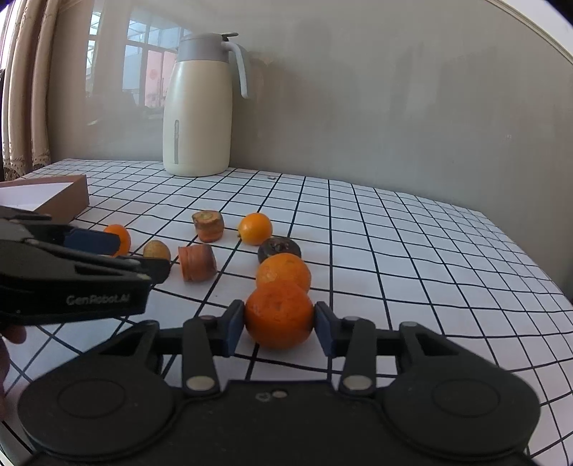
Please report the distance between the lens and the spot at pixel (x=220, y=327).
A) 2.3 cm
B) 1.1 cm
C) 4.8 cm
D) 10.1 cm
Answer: D)
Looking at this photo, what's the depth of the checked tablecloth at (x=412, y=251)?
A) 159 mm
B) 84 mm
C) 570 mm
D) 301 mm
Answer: D)
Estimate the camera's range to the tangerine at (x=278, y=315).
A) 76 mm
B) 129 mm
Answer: B)
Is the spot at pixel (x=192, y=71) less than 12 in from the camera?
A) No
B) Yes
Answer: A)
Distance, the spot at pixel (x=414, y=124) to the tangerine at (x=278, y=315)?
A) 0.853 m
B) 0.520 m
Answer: B)
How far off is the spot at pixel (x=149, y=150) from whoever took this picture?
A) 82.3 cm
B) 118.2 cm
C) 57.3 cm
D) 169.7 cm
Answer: C)
